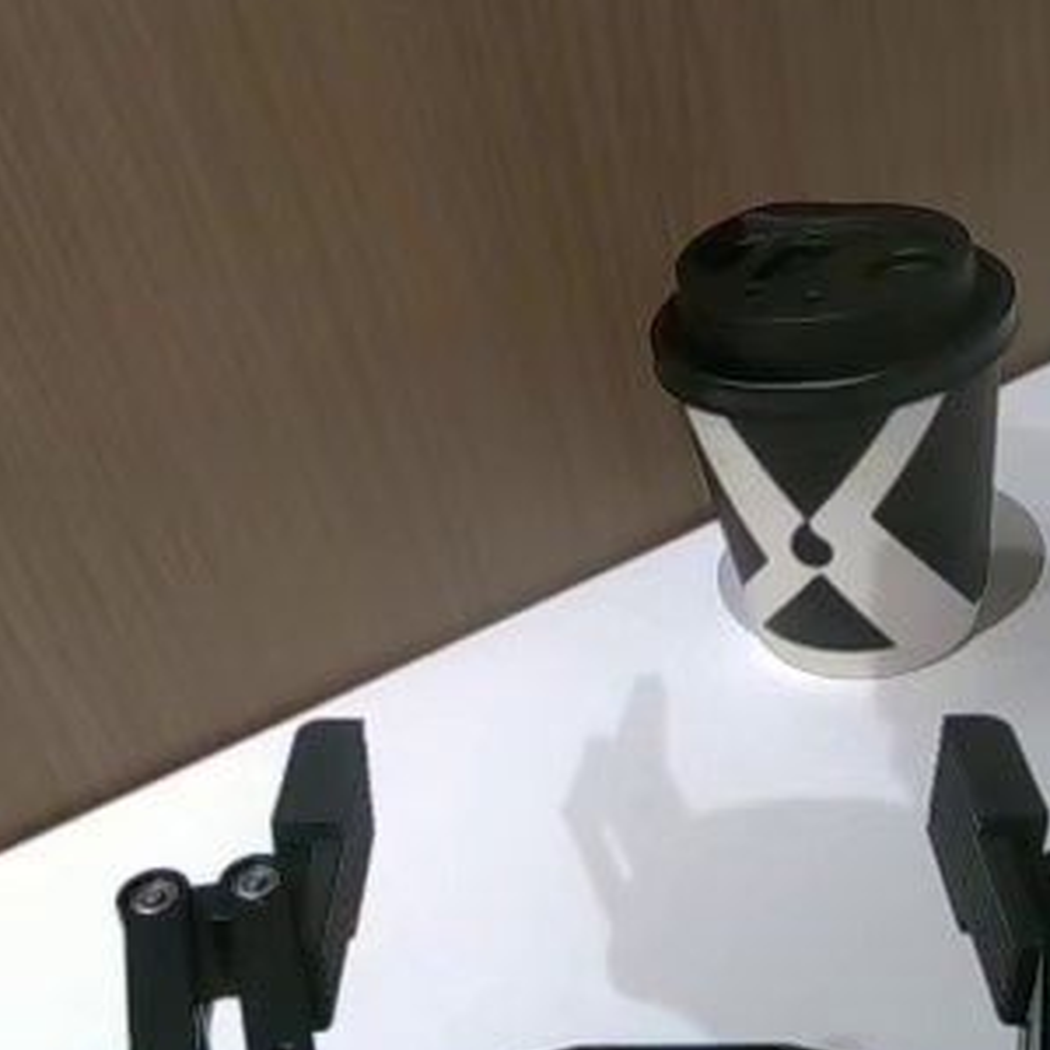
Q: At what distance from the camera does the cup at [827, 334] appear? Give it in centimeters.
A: 30.5 centimeters
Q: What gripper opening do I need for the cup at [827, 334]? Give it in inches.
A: 2.8 inches
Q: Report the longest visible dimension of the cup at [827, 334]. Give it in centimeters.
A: 12.0 centimeters
